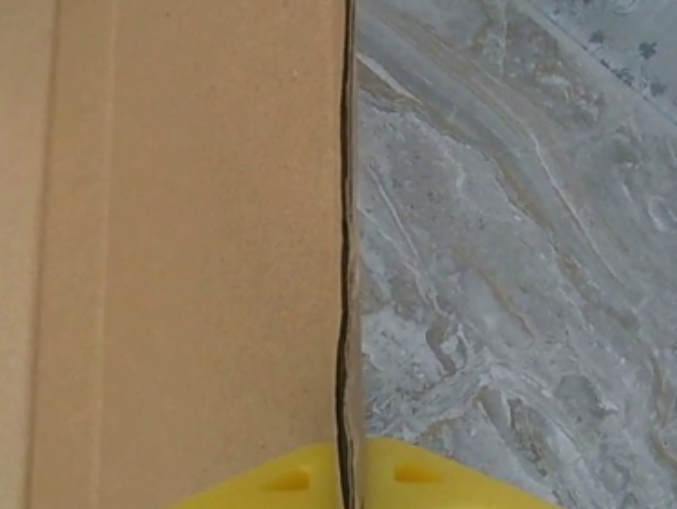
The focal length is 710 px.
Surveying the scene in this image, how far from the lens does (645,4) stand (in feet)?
1.38

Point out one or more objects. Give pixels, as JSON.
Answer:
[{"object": "upright cardboard wall", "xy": [214, 138]}]

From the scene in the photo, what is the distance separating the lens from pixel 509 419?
0.37m

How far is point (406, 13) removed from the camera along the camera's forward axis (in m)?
0.42

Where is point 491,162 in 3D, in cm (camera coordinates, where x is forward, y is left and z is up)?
(40.7, -8.8, 5.4)

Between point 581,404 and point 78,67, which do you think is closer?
point 78,67

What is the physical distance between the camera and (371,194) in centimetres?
37.9

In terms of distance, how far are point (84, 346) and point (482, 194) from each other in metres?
0.23

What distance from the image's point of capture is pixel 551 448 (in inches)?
14.53

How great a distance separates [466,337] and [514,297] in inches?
1.51

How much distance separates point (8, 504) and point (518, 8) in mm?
391

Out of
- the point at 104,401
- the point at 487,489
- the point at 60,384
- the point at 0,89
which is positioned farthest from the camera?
the point at 0,89

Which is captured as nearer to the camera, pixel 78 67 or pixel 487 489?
pixel 487 489

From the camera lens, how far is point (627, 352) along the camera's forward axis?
1.305 feet

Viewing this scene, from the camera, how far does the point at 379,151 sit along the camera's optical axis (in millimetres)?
388

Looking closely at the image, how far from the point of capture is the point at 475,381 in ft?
1.21

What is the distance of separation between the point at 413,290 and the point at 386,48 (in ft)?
0.47

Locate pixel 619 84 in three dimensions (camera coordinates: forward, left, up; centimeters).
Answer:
(45.2, -18.3, 11.1)
